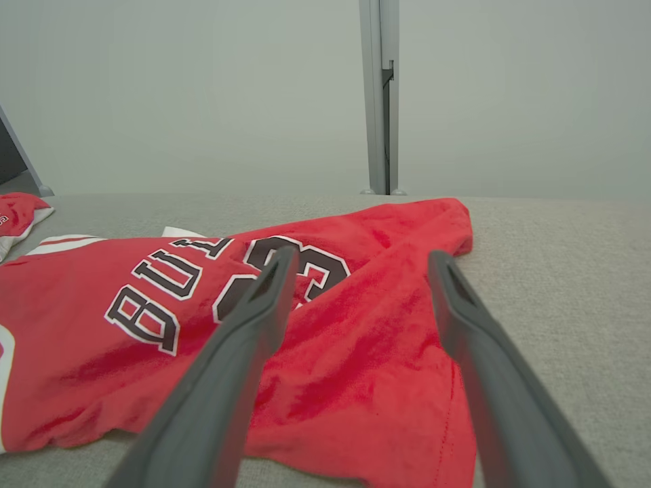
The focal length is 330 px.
Compared with the spot at pixel <437, 445>, is the spot at pixel <576, 189> closer to the camera?
(A) No (B) Yes
-> A
Please give distance of the spot at pixel <348, 34> from the spot at pixel <615, 320>.
(A) 1273 millimetres (B) 596 millimetres (C) 131 millimetres (D) 279 millimetres
-> B
depth from camera for the spot at pixel <22, 364>
(A) 359 millimetres (B) 596 millimetres (C) 217 millimetres
-> C
Camera-to-spot at pixel <95, 290> range?
(A) 240 millimetres (B) 505 millimetres
-> A
Find the real distance, not the image one, between the spot at pixel <22, 364> and the spot at pixel <267, 187>.
(A) 1365 millimetres (B) 626 millimetres (C) 2976 millimetres
-> B
the spot at pixel <348, 34> or the spot at pixel <615, 320> nearer to camera
(A) the spot at pixel <615, 320> (B) the spot at pixel <348, 34>
-> A
